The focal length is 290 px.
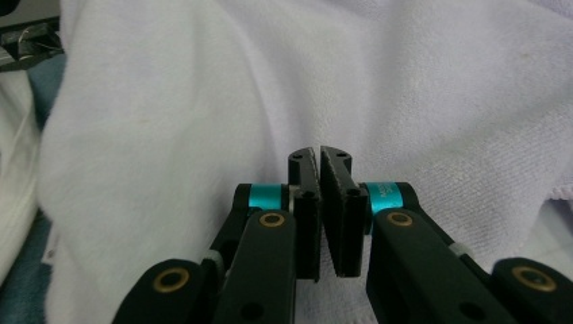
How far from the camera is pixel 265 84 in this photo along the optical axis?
0.637ft

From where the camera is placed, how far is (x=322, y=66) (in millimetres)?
191

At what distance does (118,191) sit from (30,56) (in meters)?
1.08

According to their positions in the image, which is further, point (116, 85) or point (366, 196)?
point (116, 85)

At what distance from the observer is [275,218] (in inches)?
3.03

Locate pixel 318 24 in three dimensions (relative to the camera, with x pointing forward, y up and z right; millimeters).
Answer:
(203, 96, 23)

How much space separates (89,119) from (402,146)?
189 mm

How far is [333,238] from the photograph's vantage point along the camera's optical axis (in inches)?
3.64

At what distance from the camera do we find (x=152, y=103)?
0.19 m

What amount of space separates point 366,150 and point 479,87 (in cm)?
8.0

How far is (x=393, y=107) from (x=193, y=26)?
0.15 metres

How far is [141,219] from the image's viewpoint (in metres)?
0.16

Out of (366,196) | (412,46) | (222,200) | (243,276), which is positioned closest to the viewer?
(243,276)

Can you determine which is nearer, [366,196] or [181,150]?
[366,196]

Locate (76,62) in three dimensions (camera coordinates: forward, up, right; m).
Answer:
(0.189, 0.065, -0.136)

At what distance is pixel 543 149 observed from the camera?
14.3cm

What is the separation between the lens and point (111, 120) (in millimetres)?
181

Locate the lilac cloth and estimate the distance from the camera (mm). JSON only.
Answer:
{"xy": [203, 101], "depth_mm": 189}
